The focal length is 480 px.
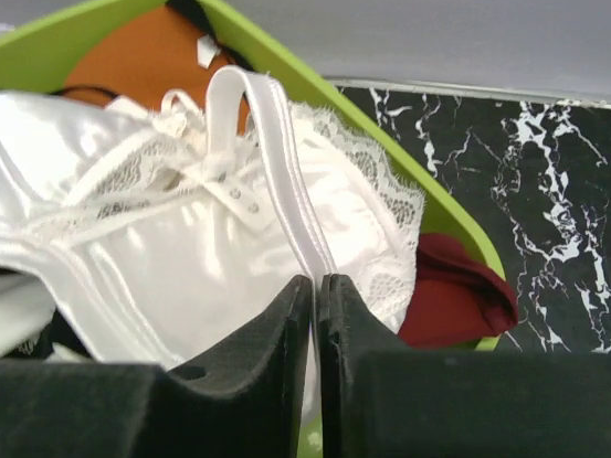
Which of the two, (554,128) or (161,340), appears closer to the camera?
(161,340)

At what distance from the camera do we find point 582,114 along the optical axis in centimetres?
41.7

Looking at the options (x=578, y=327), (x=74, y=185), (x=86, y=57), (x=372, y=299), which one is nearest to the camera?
(x=372, y=299)

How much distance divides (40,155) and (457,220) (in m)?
0.213

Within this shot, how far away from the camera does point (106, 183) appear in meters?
0.211

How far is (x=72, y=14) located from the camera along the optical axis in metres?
0.340

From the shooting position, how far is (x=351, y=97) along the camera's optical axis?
41.7 cm

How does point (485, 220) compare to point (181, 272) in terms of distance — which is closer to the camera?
point (181, 272)

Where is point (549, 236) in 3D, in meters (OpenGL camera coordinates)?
(0.191, -0.006, -0.360)

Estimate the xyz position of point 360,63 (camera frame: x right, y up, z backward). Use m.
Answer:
(0.050, 0.149, -0.428)

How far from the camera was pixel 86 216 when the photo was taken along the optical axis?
0.655 feet

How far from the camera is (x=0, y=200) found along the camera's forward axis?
0.206 m

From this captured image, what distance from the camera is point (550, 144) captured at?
0.401 m

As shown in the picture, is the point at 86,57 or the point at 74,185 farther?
the point at 86,57

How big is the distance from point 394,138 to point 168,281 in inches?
10.32

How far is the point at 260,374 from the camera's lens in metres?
0.070

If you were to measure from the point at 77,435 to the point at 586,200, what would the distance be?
42.5 centimetres

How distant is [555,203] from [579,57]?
0.466 feet

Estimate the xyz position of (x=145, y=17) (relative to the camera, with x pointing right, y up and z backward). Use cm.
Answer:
(-11.5, 15.4, -35.5)

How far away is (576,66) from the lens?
0.415 m

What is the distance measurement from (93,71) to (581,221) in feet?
1.266

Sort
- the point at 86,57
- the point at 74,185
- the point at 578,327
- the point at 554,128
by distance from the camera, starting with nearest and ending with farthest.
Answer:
the point at 74,185, the point at 578,327, the point at 86,57, the point at 554,128

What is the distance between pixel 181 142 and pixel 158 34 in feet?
0.514
